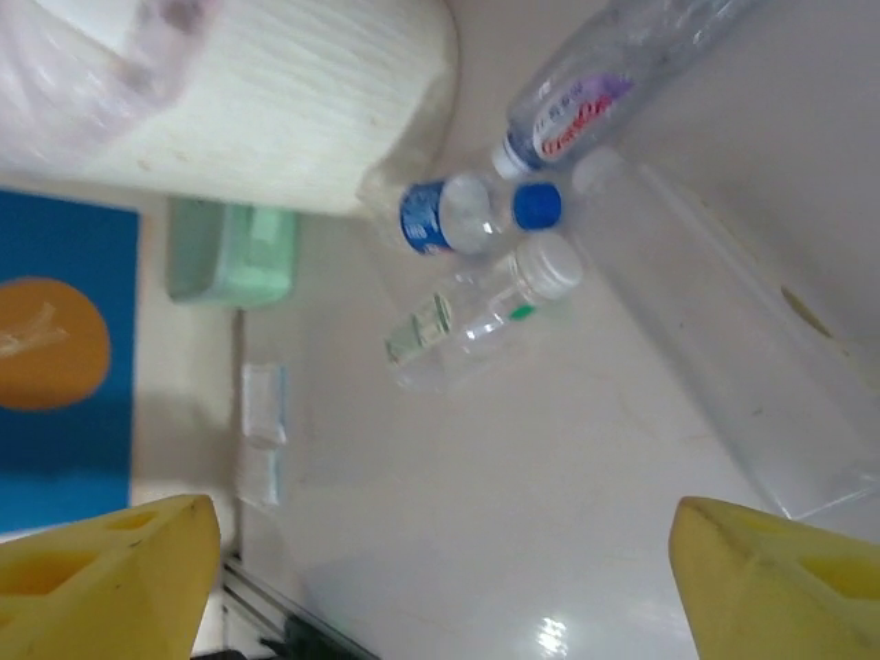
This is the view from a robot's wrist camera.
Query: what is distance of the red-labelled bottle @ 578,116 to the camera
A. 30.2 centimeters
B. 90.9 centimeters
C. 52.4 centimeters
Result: A.
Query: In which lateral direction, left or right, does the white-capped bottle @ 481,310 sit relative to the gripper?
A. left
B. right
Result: B.
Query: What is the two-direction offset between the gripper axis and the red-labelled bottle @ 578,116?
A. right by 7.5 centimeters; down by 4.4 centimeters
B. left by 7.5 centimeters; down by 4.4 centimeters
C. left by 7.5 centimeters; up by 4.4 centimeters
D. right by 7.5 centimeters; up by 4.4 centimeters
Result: D.
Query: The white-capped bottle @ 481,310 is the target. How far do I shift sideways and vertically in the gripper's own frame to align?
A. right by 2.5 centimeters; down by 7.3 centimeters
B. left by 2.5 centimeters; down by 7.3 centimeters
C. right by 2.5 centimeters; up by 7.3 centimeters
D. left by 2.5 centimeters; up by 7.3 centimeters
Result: A.
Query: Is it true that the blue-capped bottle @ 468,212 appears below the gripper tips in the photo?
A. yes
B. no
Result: B.
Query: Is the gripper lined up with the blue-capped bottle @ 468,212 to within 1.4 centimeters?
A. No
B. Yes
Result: A.
